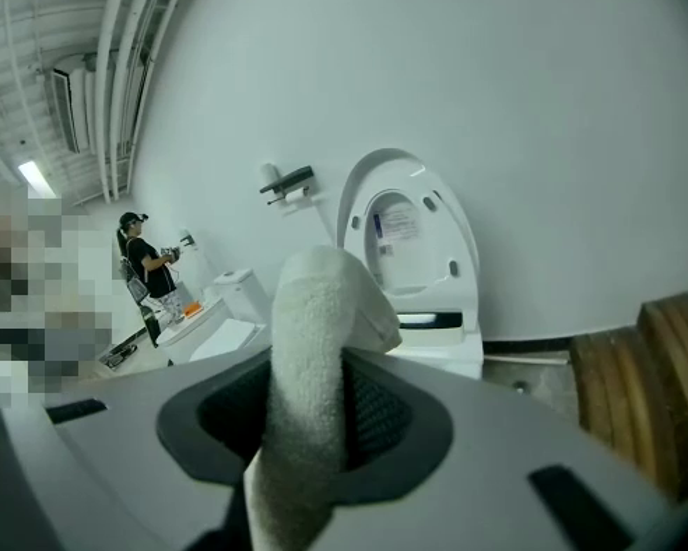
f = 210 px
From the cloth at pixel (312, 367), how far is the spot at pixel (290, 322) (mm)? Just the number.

22

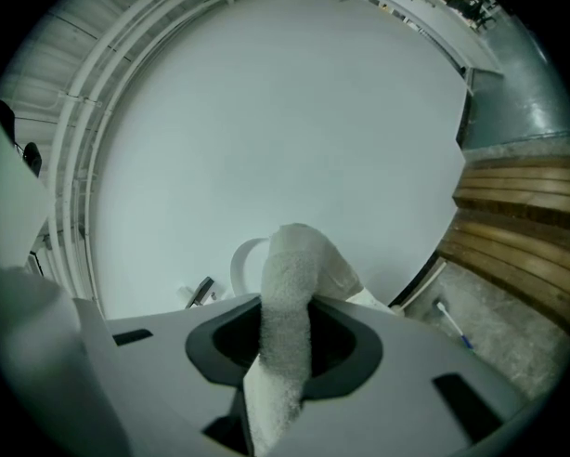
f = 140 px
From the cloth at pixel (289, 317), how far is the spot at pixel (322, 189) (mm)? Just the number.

596

